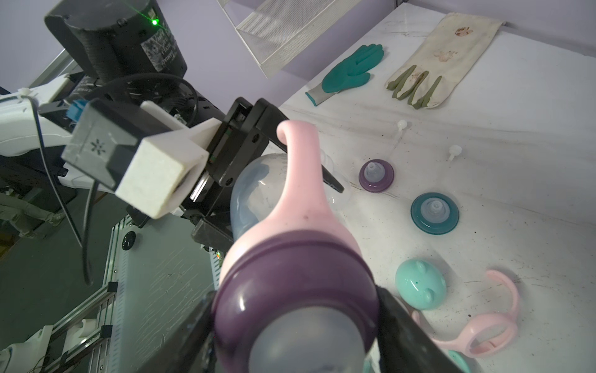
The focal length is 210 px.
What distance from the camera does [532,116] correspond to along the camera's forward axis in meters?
0.36

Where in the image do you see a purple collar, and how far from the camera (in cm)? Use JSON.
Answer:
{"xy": [376, 175], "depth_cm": 41.0}

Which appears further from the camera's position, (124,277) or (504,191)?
(124,277)

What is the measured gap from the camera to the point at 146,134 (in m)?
0.09

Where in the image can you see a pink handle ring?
(477, 336)

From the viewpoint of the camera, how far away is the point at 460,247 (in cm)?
32.8

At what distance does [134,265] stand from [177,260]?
0.21 metres

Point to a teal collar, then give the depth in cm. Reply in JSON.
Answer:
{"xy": [435, 213], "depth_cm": 33.2}

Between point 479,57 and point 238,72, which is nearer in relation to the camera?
point 479,57

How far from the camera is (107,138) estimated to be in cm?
8.5

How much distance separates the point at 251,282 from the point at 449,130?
1.595 feet

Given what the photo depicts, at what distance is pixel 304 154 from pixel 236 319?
0.07m

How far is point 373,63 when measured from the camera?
56.9 cm

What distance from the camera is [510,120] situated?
37.0 centimetres

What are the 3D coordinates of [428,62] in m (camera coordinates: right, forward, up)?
(0.314, 0.488, 0.260)

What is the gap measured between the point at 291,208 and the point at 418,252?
356 millimetres

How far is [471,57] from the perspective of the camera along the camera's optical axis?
44.3 centimetres

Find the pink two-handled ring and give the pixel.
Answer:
(299, 181)

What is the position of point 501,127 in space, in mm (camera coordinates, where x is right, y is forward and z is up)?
(370, 372, 90)

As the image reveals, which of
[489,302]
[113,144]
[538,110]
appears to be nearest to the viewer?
[113,144]

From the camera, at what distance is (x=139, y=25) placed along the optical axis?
132mm
